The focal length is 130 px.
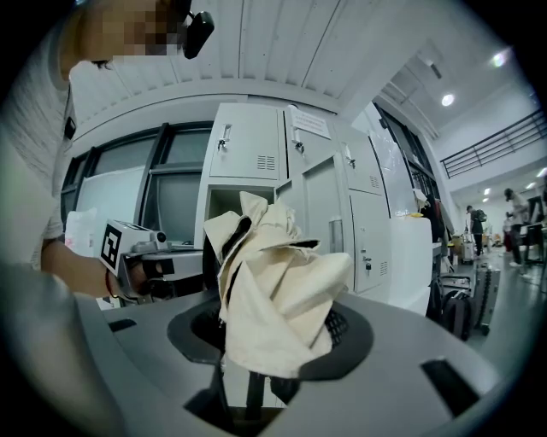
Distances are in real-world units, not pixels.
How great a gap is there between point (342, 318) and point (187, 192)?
146.6 cm

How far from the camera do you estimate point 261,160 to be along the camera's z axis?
1.516 feet

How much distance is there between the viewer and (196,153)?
119.1cm

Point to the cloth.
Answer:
[278,281]

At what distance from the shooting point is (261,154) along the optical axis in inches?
18.34

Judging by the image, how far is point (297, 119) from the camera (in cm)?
49.3

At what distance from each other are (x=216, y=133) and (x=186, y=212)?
99.4cm

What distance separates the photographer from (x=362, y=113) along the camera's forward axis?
1.24 metres

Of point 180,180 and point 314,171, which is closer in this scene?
point 314,171

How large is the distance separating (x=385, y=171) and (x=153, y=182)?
6.695 feet

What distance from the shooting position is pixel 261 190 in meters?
0.47

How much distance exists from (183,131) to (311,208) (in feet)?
5.78

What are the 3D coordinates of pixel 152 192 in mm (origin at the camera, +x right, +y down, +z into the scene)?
(-1260, -304, 1072)

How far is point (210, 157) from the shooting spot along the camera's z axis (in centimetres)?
42.8

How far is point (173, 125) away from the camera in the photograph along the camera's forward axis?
43.80 inches

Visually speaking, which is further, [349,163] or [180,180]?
[180,180]

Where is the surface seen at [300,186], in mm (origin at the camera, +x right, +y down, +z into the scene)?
(81, -96, 347)

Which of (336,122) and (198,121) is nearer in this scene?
(336,122)
